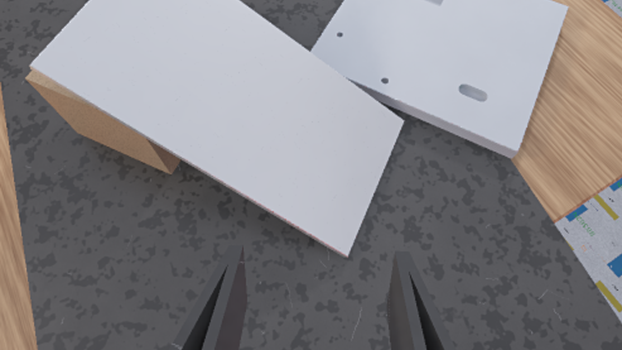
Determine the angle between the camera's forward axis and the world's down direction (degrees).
23°
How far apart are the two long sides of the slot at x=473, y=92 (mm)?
11 mm
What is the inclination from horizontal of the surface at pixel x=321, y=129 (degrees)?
27°
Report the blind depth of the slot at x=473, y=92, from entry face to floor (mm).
7 mm
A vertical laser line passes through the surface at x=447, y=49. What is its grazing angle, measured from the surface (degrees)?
90°
